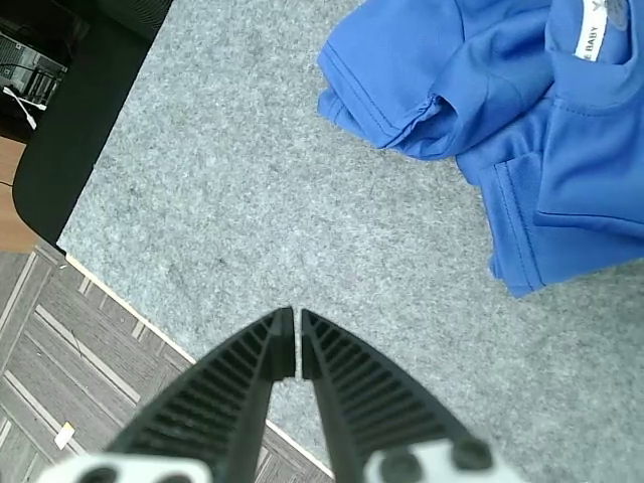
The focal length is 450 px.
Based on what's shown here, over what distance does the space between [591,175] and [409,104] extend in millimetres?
114

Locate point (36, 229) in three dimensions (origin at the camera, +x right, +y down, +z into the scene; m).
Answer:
(-0.558, -0.025, 0.897)

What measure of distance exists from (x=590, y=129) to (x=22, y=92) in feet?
5.452

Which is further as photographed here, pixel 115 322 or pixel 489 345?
pixel 115 322

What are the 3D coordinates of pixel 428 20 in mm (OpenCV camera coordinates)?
(66, -137, 281)

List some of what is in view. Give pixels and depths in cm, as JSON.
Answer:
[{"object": "blue shirt", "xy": [564, 152], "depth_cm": 22.0}]

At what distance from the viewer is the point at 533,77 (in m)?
0.243

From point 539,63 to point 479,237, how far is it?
103mm

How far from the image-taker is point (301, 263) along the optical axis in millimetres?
327

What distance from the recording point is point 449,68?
0.788ft

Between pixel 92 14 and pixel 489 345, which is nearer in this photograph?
pixel 489 345

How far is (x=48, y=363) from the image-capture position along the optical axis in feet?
4.292

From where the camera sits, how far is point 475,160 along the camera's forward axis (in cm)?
27.3

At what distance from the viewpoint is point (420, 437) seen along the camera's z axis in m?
0.081

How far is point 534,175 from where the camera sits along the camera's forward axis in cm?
25.7

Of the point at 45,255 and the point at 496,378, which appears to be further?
the point at 45,255

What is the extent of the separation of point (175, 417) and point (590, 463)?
260mm

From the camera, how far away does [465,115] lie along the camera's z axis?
231mm
